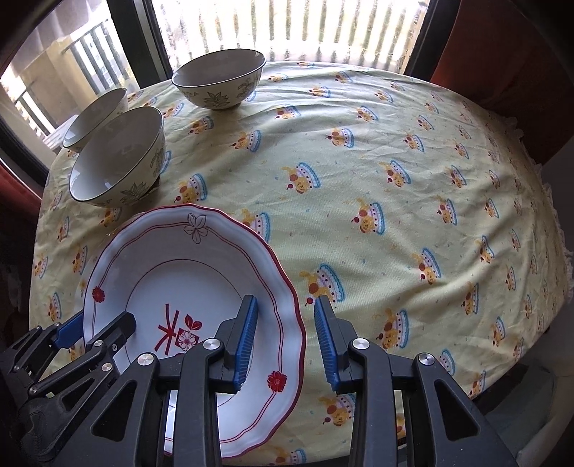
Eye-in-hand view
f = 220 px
how far between the spot at pixel <304, 266> and the spot at pixel <229, 150>
Give it in centimeters. Round it.
My estimate is 16 centimeters.
Is the spot at pixel <432, 286> more than 12 centimeters from where the picture was taken? Yes or no?
Yes.
What's the distance to the spot at pixel <304, 266> from the camera position? Give it in centimeters. Round it.
Depth: 19 centimeters.
Quick check: how far is the spot at pixel <205, 188> from the spot at pixel <176, 242>? Give it in centimeters. Round it.
Approximately 9 centimeters.
Looking at this photo, what's the depth of the spot at pixel <229, 150>? Give it in centimeters. Round it.
Estimated at 23 centimeters.
